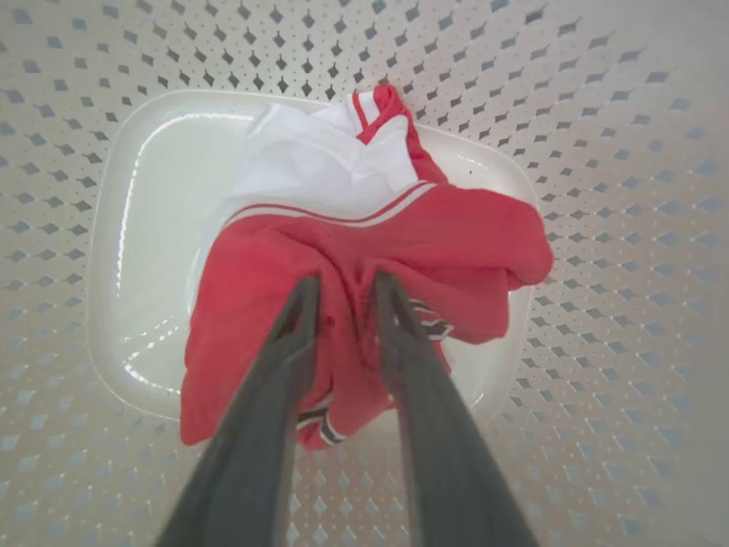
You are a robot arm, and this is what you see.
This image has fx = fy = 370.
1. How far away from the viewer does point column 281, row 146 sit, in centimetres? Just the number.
20.6
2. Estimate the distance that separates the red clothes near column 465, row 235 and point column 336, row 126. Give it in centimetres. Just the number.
10.9
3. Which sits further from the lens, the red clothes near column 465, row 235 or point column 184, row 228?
point column 184, row 228
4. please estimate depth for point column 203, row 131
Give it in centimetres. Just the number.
22.6
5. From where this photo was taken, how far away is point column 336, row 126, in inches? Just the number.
8.1
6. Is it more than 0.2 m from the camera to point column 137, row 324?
Yes
